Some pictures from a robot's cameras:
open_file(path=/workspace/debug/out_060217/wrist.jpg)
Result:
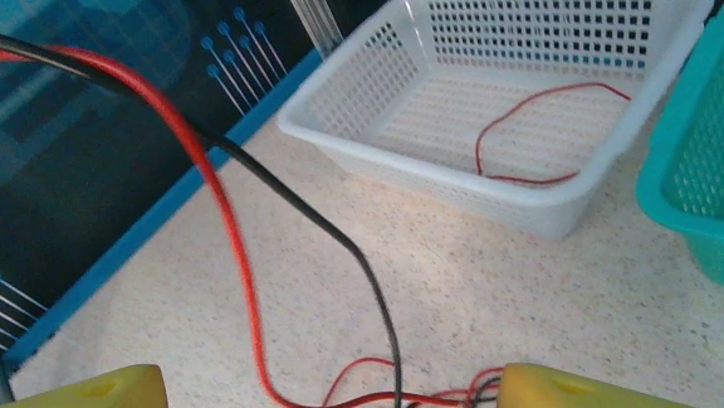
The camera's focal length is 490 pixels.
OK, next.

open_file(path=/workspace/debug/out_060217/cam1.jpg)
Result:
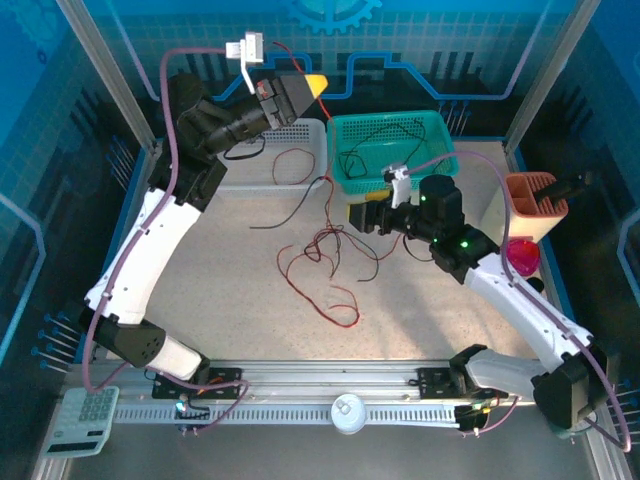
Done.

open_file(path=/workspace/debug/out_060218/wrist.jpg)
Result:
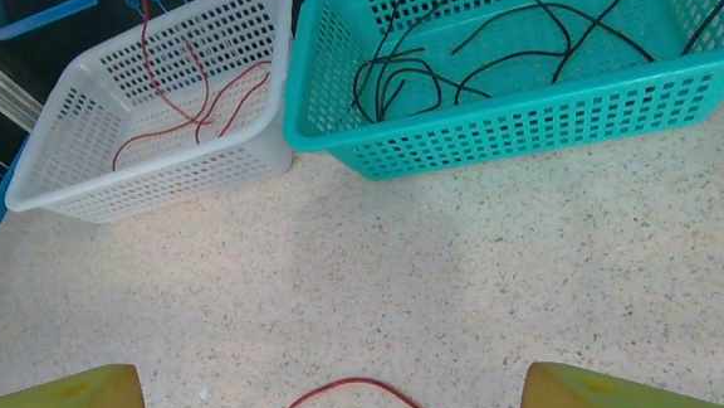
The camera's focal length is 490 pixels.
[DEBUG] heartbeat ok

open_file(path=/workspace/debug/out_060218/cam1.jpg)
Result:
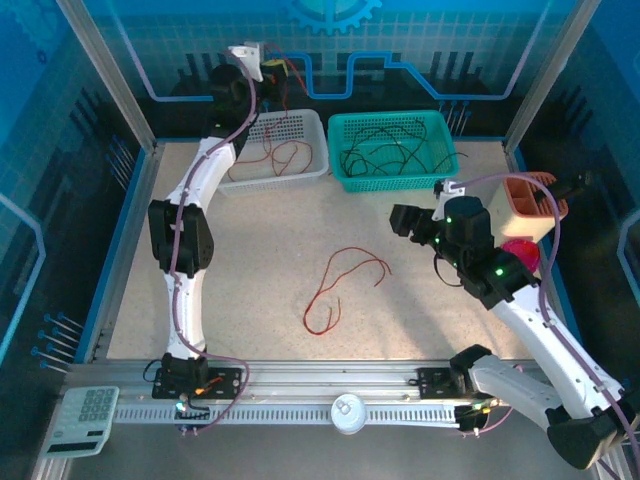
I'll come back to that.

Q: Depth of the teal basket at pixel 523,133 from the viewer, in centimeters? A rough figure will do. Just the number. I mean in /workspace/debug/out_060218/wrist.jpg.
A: 38
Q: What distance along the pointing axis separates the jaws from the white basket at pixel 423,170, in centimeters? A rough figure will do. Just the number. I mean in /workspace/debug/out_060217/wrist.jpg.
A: 30
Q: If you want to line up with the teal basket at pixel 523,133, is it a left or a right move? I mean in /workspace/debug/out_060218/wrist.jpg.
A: right
